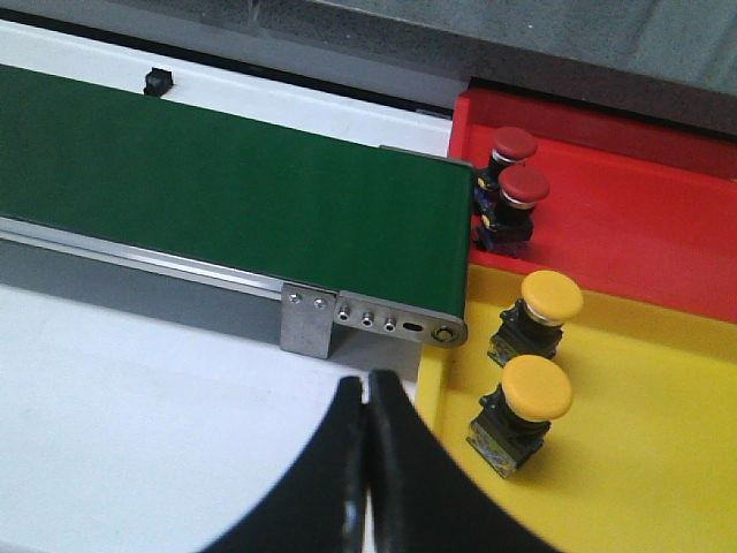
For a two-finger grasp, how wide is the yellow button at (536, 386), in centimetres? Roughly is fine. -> 4 centimeters.
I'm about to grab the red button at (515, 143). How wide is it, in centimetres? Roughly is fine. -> 3 centimeters.
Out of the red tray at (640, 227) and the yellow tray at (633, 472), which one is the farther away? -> The red tray.
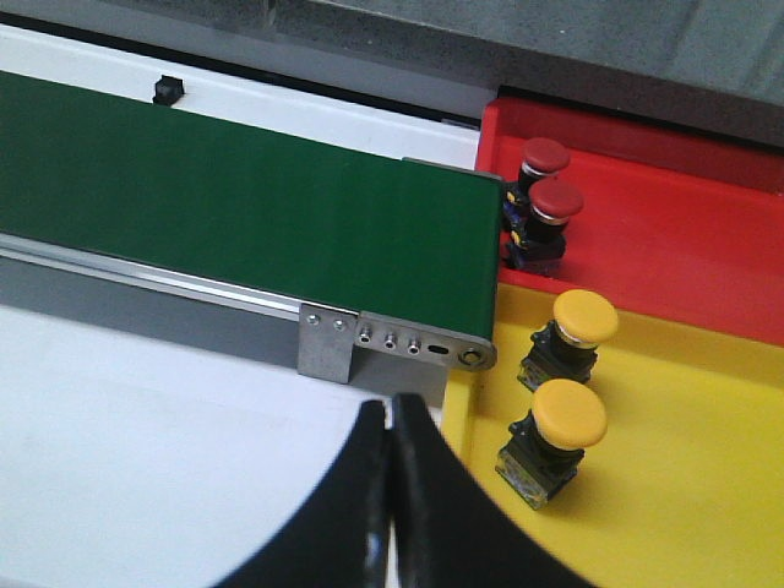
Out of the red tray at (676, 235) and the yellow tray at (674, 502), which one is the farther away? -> The red tray.
